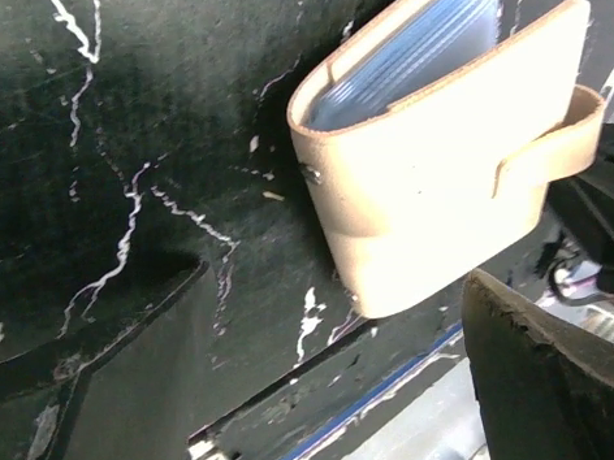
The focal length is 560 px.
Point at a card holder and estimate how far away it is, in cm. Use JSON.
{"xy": [445, 121], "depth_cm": 13.2}
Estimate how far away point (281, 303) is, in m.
0.19
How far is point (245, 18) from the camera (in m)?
0.12
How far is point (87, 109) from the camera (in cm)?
10.1
